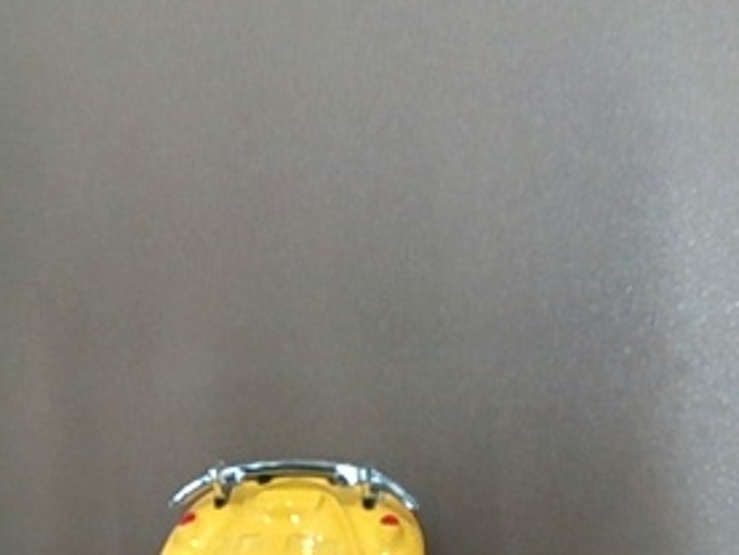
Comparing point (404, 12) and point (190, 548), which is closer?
point (190, 548)

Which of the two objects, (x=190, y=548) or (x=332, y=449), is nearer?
(x=190, y=548)

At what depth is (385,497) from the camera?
160mm

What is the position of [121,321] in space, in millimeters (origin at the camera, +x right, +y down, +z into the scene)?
(-45, 8, 185)

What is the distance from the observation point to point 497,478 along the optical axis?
170mm

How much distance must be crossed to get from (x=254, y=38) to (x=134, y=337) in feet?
0.188

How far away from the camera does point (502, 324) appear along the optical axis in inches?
6.85

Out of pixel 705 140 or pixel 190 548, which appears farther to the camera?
pixel 705 140

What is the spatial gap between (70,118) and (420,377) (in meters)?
0.080

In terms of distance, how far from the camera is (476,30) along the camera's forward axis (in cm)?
18.2

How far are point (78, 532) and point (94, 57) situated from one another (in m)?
0.087

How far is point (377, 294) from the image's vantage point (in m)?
0.178

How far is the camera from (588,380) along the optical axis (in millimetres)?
170

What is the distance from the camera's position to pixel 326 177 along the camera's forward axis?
18.3 cm

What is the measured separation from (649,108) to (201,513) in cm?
9.8

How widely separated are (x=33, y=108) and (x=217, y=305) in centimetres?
5.2

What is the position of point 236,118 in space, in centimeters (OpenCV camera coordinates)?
(-2.4, -2.8, 18.7)

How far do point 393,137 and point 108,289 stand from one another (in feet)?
0.189

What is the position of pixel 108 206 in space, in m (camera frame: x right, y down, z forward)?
(-0.048, -0.013, 0.189)

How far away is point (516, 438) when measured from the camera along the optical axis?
171 mm

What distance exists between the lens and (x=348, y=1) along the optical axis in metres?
0.187
